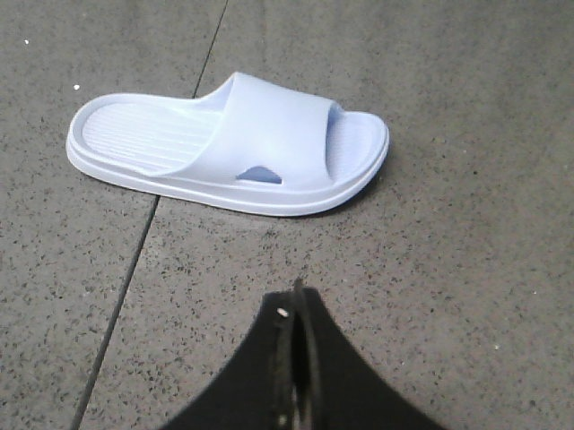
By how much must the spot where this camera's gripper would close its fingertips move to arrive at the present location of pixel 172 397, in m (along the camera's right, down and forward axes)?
(-0.062, 0.070, 0.118)

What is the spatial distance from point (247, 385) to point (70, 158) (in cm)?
30.4

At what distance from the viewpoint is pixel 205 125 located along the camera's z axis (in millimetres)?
344

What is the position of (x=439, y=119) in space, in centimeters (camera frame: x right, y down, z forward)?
(13.6, -7.4, 38.8)

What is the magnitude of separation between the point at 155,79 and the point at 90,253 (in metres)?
0.198

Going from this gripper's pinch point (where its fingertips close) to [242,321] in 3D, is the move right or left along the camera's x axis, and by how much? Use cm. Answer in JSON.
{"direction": "left", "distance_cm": 2.8}

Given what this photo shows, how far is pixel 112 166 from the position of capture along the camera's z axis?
31.5cm

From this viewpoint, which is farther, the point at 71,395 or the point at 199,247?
the point at 199,247

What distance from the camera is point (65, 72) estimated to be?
0.427m

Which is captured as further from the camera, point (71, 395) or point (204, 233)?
point (204, 233)

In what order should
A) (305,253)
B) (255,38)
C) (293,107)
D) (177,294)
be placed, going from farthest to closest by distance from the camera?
(255,38) > (293,107) > (305,253) > (177,294)

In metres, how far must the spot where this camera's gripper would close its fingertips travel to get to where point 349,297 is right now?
0.163

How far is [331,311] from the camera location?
0.267m

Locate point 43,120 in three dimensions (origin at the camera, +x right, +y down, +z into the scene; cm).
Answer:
(-20.5, -7.2, 37.9)

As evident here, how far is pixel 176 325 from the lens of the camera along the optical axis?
0.260 meters

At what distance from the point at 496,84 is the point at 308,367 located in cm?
42.2

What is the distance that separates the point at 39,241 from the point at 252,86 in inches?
7.07

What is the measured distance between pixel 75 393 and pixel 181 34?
373mm

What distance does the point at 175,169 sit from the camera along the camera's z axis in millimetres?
302

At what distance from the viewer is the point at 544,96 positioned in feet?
1.350

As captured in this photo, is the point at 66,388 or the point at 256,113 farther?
the point at 256,113

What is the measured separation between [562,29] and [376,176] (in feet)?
1.100

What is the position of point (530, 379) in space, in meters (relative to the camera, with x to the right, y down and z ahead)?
(0.134, 0.095, 0.242)

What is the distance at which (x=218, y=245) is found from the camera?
0.977ft

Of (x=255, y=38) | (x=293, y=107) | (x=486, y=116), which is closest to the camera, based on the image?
(x=293, y=107)

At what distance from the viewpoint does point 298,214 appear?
30.8cm

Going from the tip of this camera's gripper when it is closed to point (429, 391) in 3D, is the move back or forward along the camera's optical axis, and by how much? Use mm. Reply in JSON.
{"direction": "forward", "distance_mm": 121}
